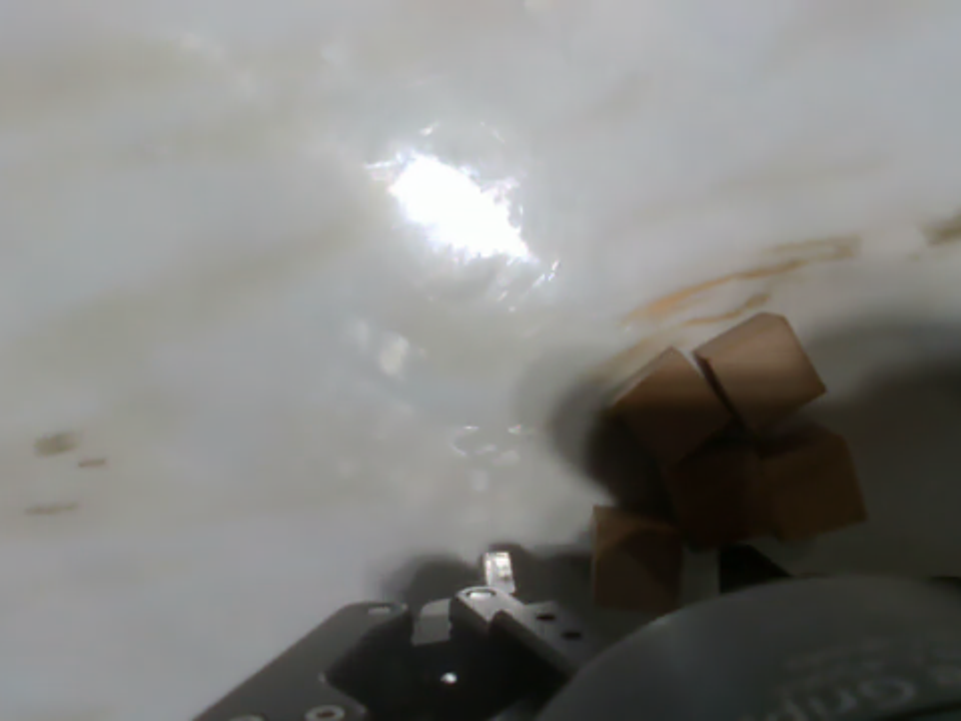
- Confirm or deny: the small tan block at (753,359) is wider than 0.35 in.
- yep
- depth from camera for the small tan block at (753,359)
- It's 20.5 cm away.
